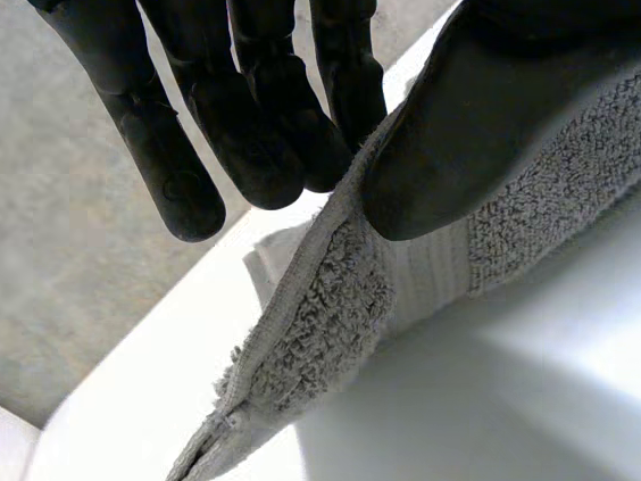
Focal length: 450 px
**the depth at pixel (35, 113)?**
54.3 cm.

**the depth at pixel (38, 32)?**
53.2 cm.

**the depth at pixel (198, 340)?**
46.7 cm.

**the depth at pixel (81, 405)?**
53.9 cm.

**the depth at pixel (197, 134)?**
62.0 cm.

